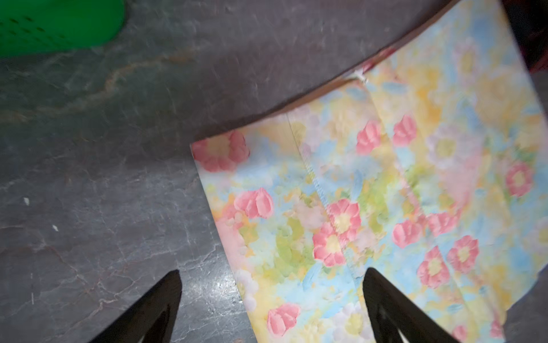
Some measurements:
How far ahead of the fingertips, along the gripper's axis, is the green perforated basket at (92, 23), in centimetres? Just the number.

10.7

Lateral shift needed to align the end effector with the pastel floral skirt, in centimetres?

13.9 right

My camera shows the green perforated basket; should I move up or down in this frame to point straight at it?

up

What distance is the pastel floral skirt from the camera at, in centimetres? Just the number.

21.1

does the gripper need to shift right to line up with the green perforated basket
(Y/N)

N.

